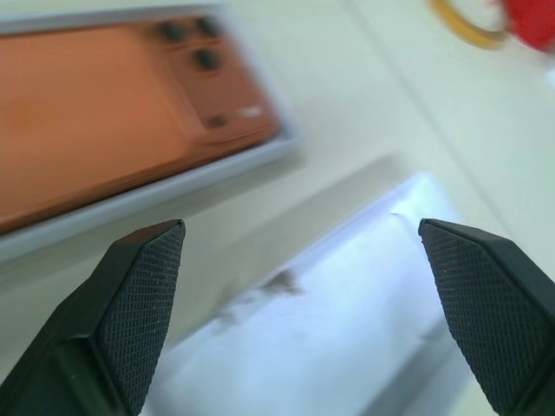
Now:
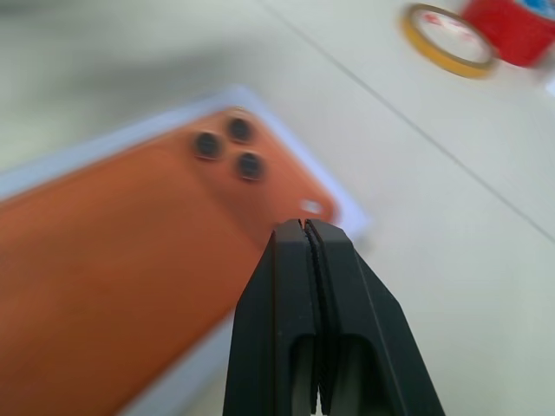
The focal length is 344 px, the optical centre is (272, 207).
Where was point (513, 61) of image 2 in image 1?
[526, 39]
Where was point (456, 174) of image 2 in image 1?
[424, 131]
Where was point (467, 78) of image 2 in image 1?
[472, 44]
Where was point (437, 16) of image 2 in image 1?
out of view
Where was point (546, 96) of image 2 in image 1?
[545, 82]
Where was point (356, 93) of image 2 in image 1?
[351, 29]
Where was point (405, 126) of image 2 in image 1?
[389, 73]
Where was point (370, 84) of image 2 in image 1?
[368, 24]
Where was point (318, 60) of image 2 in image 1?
out of view
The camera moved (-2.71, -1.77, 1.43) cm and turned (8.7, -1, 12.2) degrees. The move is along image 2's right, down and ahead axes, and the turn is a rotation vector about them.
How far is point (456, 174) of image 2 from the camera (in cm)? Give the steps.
Match in image 1: (424, 131)
Lens distortion: small
With the camera's turn undone = (424, 131) rotated by (-8.7, 1, -12.2) degrees = (413, 154)
Shift in x = 413 - 456 = -43 px
Pixels from centre = 413 - 272 = 141 px
Depth = (focal length * move right - pixels from centre * move ahead) / shift = (344 * (-2.71) - 141 * 1.43) / (-43) = (-932.24 - 201.63) / (-43) = -1133.87 / (-43) = 26.4 cm
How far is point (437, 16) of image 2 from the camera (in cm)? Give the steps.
Match in image 1: out of view, so can't triangulate
Depth by eye: about 39.5 cm
